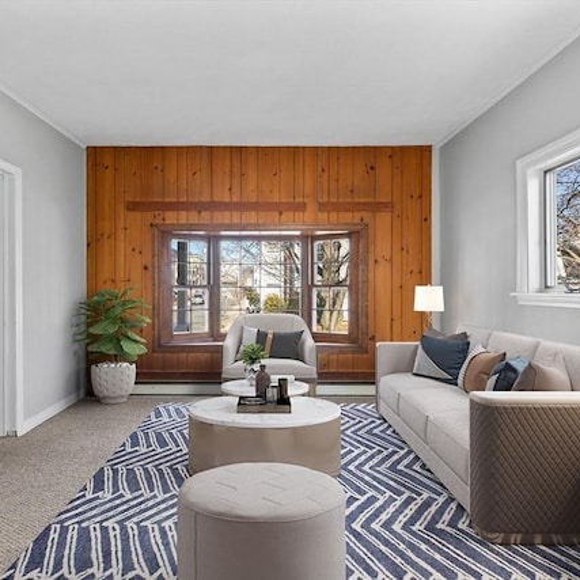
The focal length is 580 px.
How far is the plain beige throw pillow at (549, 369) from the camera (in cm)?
293.0
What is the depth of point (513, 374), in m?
3.066
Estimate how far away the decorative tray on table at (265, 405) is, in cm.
356.8
